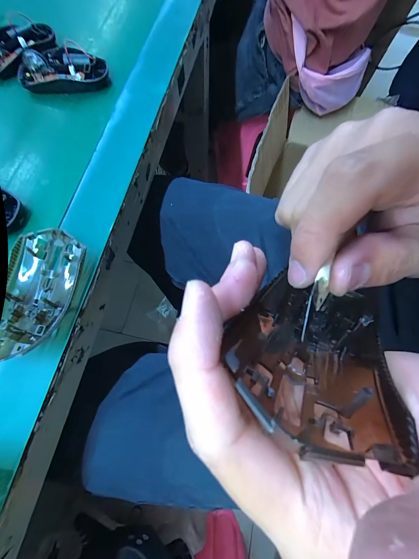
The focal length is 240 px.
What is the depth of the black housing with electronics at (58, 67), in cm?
29.0
